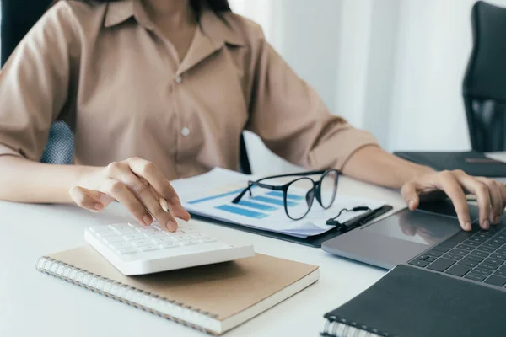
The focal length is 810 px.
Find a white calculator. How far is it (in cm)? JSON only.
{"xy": [160, 248], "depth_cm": 71.8}
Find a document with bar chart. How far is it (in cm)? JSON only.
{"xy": [259, 204], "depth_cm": 94.7}
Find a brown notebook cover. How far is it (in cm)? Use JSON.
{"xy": [188, 286], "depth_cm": 68.5}
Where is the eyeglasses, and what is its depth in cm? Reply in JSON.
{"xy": [300, 191], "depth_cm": 100.0}
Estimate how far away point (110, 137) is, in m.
1.185
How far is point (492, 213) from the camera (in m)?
0.905
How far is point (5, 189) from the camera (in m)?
0.949
